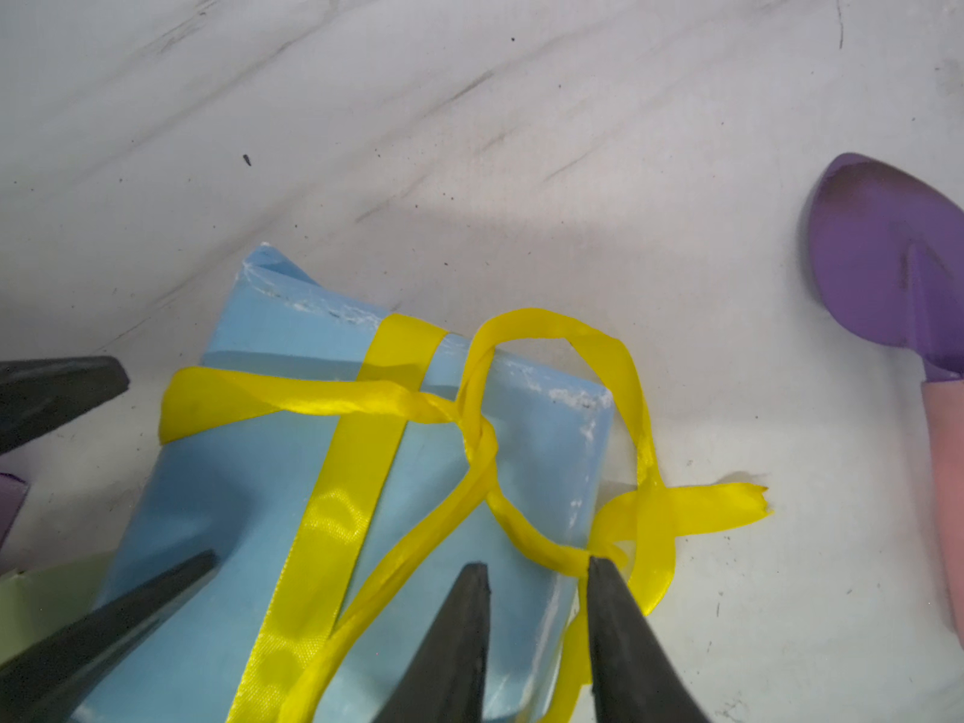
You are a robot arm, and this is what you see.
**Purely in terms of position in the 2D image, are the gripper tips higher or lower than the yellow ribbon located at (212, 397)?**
lower

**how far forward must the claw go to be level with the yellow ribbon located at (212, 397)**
41mm

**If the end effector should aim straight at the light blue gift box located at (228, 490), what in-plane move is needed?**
90mm left, 1mm up

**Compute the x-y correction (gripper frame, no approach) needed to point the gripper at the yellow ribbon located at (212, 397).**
98mm left, 22mm up

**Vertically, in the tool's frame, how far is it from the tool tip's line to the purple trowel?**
39mm up

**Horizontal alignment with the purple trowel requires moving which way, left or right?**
right

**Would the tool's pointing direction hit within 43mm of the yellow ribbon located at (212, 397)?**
no

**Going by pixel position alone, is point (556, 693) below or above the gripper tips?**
below

